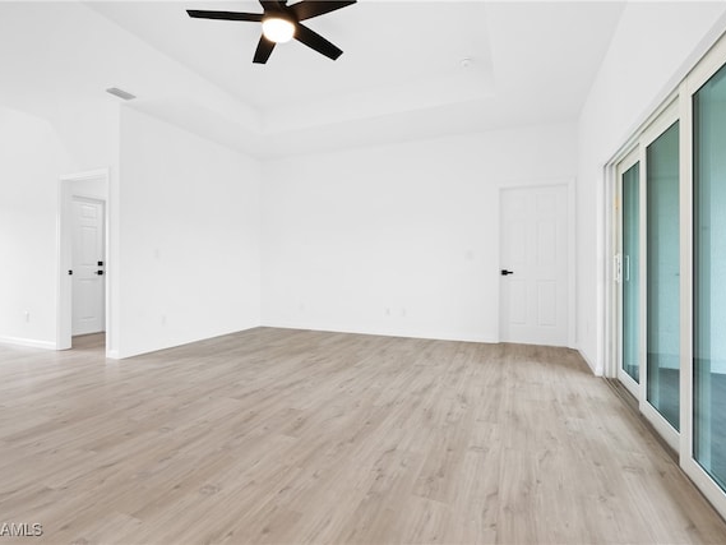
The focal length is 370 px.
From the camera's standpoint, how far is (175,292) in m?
5.05

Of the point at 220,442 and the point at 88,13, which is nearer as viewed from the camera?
the point at 220,442

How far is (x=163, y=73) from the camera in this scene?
3.96m

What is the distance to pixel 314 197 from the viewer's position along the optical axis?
6.33 meters

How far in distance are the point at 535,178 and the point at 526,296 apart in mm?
1606

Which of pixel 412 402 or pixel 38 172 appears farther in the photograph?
pixel 38 172

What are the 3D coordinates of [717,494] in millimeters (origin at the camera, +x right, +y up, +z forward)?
(1555, -973, 1639)

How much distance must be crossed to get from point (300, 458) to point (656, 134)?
3010 millimetres

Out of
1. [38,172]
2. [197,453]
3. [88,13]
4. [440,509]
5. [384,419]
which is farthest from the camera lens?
[38,172]

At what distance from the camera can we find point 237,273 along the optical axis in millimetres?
6250

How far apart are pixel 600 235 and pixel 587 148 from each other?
45.3 inches

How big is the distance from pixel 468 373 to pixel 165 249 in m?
4.07

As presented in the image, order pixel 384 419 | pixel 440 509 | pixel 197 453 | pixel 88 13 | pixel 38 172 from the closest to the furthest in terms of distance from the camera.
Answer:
pixel 440 509
pixel 197 453
pixel 384 419
pixel 88 13
pixel 38 172

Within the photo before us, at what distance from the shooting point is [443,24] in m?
3.47

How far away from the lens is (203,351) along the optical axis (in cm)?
473

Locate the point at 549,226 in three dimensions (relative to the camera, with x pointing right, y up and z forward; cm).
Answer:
(251, 62, 502)

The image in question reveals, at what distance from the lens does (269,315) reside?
6677 millimetres

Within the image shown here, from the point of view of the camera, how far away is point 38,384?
136 inches

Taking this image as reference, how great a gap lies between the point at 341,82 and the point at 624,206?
3.35 meters

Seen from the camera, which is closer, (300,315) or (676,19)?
(676,19)

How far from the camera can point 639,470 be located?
197cm

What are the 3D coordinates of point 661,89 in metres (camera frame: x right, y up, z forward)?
(1.69, 1.03, 2.11)

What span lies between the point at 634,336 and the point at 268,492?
3059 millimetres
